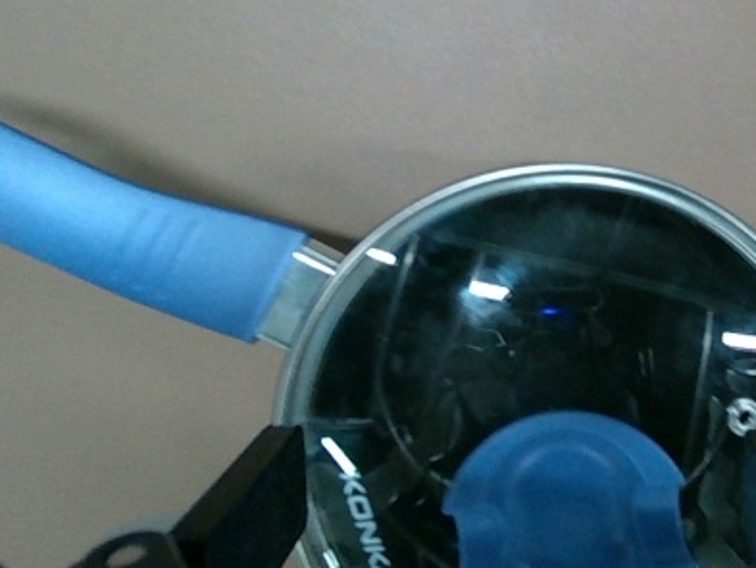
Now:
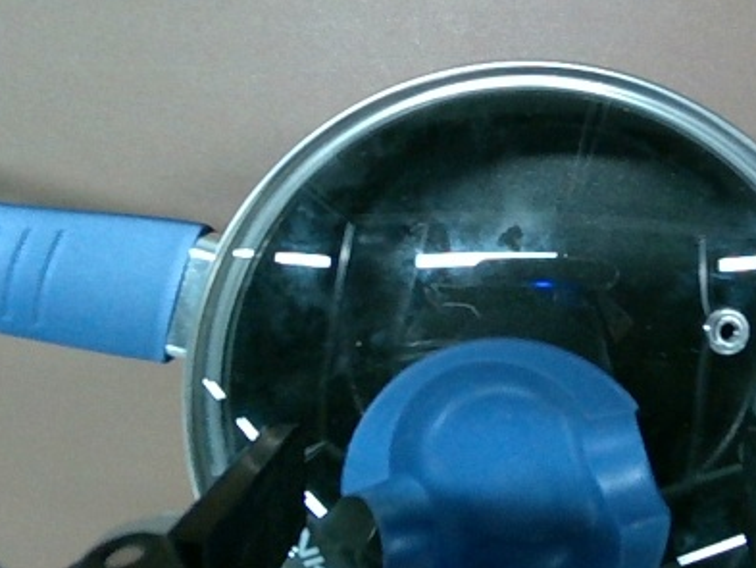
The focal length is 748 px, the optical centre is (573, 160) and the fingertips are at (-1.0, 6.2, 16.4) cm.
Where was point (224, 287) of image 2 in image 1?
[333, 300]
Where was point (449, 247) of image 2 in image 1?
[499, 279]
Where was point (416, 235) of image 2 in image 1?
[473, 261]
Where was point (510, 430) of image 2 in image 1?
[579, 481]
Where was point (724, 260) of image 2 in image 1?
[729, 334]
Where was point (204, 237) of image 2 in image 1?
[307, 244]
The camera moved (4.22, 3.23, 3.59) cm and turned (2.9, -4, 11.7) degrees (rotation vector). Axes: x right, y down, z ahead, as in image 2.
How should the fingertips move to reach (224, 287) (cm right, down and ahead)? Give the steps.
Match in image 1: (333, 300)
Lens distortion: small
Corrected for the turn = (333, 300) rotated by (-2.9, 4, -11.7) degrees = (423, 377)
Disparity in x = 423 − 224 = 199 px
Pixels from centre = 423 − 573 = -150 px
Depth = (focal length × move right − pixels from centre × move ahead) ÷ disparity = (748 × 4.22 − (-150) × 3.59) ÷ 199 = (3156.56 − (-538.5)) ÷ 199 = 3695.06 ÷ 199 = 18.6 cm
Right of the camera = (x − centre x) × depth ÷ focal length = (224 − 573) × 18.6 ÷ 748 = -8.7 cm
Down from the camera = (y − centre y) × depth ÷ focal length = (287 − 160) × 18.6 ÷ 748 = 3.2 cm
Offset = (right, down, depth) − fingertips = (-8.7, 3.2, 18.6) − (-1.0, 6.2, 16.4) = (-7.7, -3.0, 2.2) cm
Would closing now pinch that exact spot? no
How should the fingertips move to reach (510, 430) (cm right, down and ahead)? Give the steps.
Match in image 1: (579, 481)
Lens distortion: small
Corrected for the turn = (579, 481) rotated by (-2.9, 4, -11.7) degrees = (703, 515)
Disparity in x = 703 − 510 = 193 px
Pixels from centre = 703 − 573 = 130 px
Depth = (focal length × move right − pixels from centre × move ahead) ÷ disparity = (748 × 4.22 − 130 × 3.59) ÷ 193 = (3156.56 − 466.7) ÷ 193 = 2689.86 ÷ 193 = 13.9 cm
Right of the camera = (x − centre x) × depth ÷ focal length = (510 − 573) × 13.9 ÷ 748 = -1.2 cm
Down from the camera = (y − centre y) × depth ÷ focal length = (430 − 160) × 13.9 ÷ 748 = 5.0 cm
Offset = (right, down, depth) − fingertips = (-1.2, 5.0, 13.9) − (-1.0, 6.2, 16.4) = (-0.2, -1.2, -2.5) cm
Would closing now pinch that exact spot? maybe
